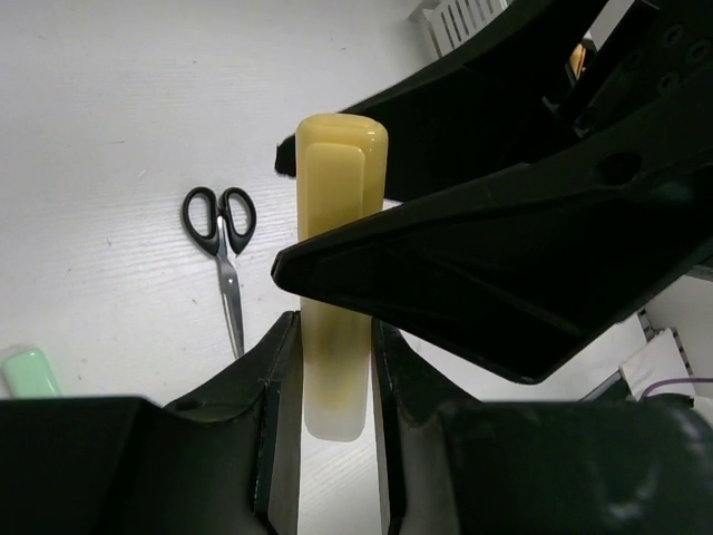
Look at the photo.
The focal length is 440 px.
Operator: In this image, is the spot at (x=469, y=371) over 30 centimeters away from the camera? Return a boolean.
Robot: True
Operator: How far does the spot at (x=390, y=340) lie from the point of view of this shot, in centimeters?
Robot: 11.4 centimeters.
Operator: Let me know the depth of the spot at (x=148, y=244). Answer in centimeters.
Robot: 35.5 centimeters from the camera.
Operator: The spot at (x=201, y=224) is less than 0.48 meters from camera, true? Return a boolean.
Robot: True
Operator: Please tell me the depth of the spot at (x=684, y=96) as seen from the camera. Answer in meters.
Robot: Close to 0.081 meters.
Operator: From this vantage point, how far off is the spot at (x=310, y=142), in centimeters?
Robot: Roughly 10.6 centimeters from the viewpoint.
